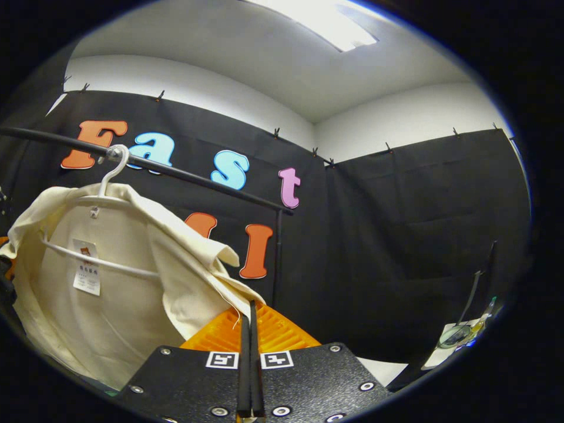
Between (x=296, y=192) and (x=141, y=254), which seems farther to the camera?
(x=296, y=192)

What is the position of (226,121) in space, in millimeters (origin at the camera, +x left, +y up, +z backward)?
(326, 655, -1033)

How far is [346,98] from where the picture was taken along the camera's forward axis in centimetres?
209.7

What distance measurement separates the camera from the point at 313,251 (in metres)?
1.293

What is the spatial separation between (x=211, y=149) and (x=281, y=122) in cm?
179.9

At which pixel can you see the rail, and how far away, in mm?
[197,179], 335 mm

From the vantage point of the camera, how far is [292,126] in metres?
2.488

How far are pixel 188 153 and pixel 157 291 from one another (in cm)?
85.1

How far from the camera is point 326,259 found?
1388 mm

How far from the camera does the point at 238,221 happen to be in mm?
947

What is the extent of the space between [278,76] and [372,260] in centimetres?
253.3

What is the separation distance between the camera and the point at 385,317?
893mm

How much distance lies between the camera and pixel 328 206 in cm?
149.4

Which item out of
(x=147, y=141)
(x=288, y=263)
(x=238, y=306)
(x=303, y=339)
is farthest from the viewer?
(x=288, y=263)

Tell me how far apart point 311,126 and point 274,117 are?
0.831m

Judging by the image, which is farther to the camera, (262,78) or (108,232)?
(262,78)

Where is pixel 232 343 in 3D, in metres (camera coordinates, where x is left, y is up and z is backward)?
(0.023, -0.083, -0.077)

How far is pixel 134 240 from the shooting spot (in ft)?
0.620
